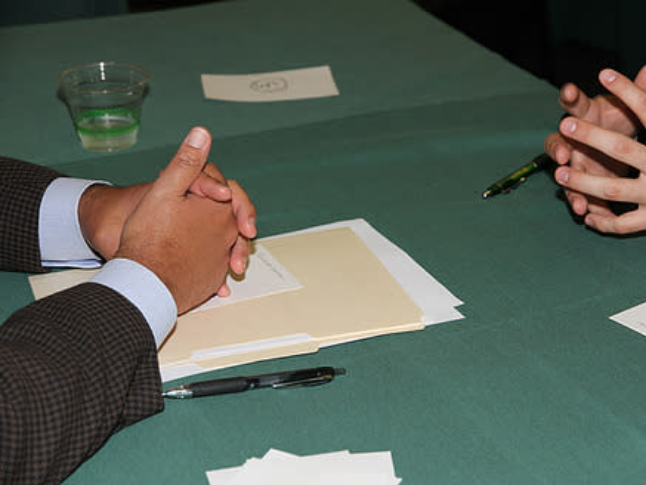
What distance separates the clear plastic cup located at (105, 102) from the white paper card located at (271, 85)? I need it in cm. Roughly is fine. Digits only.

22

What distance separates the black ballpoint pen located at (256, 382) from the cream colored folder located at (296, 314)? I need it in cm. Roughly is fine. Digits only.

9

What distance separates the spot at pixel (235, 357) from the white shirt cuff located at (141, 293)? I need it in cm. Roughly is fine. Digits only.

8

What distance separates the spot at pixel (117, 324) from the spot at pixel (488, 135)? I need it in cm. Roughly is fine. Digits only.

51

